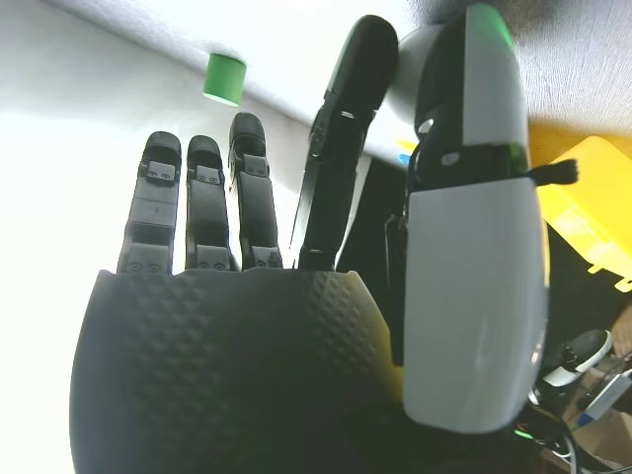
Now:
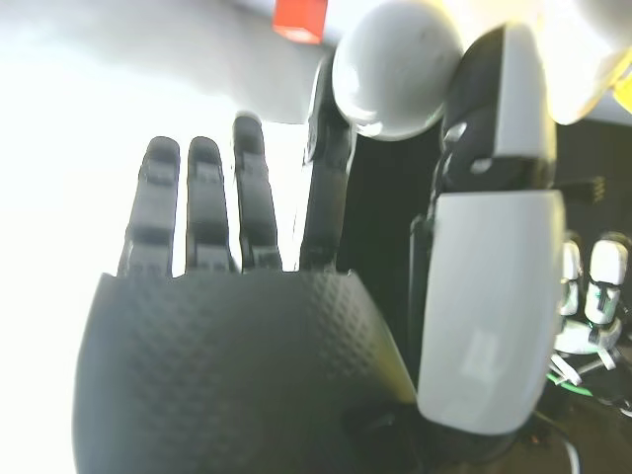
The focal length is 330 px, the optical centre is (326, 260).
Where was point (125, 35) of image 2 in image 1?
[210, 125]
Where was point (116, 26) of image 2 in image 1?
[206, 119]
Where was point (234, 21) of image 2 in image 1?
[281, 121]
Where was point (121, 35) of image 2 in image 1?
[208, 125]
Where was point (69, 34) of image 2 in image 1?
[176, 122]
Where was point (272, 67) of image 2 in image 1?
[300, 154]
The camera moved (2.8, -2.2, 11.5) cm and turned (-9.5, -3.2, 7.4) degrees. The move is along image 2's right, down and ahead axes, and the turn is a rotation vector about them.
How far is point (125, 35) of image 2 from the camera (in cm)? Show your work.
Match in image 1: (210, 125)
Lens distortion: too large to triangulate
Depth ~ 29.2 cm
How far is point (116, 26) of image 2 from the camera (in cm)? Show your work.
Match in image 1: (206, 119)
Lens distortion: too large to triangulate
Depth ~ 28.5 cm
